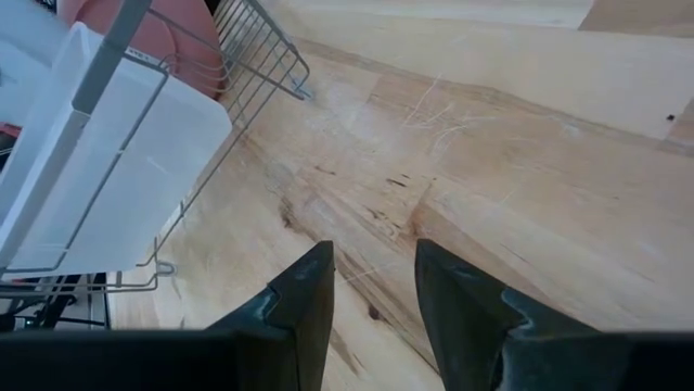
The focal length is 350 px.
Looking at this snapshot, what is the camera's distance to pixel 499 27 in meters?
0.190

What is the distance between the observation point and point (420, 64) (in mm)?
223

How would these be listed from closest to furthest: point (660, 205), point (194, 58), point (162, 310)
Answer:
point (660, 205) < point (162, 310) < point (194, 58)

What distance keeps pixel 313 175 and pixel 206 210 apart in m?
0.170

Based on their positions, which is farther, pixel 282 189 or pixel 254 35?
pixel 254 35

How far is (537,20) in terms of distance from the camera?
0.176m

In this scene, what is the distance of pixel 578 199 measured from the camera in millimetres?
140

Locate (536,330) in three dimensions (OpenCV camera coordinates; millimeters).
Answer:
(30, 22, 56)

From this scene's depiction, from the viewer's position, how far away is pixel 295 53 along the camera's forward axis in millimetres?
340

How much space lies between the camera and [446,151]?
0.622 feet

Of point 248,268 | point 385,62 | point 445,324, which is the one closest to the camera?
point 445,324

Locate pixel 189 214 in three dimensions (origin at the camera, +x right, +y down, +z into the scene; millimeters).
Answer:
(-181, 21, 404)

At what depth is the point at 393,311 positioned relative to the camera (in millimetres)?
182

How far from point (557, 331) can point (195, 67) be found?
0.468 meters

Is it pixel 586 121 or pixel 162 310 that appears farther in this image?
pixel 162 310

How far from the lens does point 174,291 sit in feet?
1.209

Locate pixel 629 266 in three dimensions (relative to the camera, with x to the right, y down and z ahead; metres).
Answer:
(0.100, 0.025, 0.123)

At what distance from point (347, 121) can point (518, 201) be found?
0.453 feet

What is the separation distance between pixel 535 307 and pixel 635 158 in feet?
0.353

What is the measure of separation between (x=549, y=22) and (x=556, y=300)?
5.22 inches

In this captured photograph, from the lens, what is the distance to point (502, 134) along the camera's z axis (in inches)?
6.70

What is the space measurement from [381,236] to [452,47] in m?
0.120
